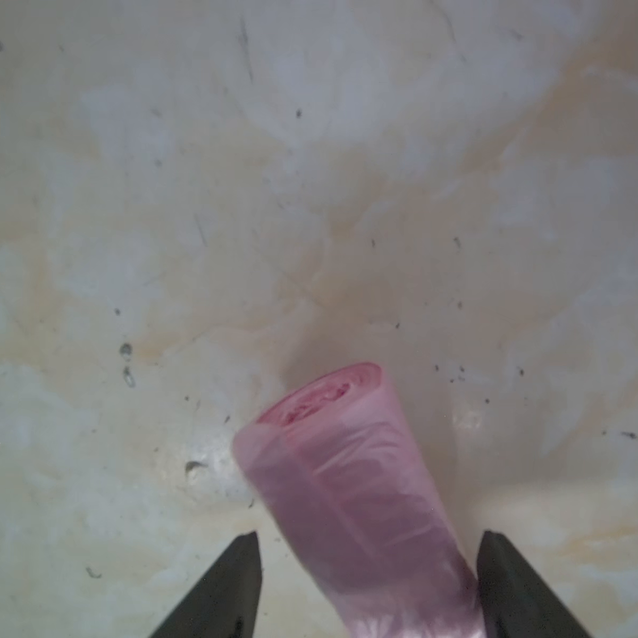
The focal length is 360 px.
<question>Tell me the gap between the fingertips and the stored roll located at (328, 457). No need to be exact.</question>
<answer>Around 0.04 meters, I'd say.</answer>
